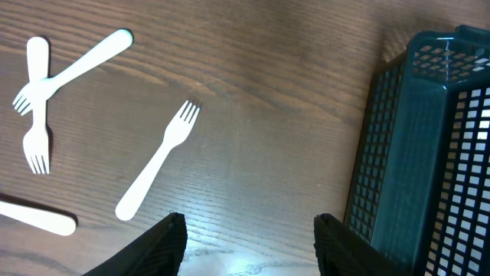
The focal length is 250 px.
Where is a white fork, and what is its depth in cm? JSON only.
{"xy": [179, 127], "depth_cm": 29.8}
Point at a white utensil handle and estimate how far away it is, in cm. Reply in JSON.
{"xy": [130, 202], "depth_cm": 29.6}
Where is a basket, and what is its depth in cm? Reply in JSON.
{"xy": [417, 211], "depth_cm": 31.3}
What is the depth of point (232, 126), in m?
0.31
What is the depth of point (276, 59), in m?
0.31
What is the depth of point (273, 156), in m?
0.31
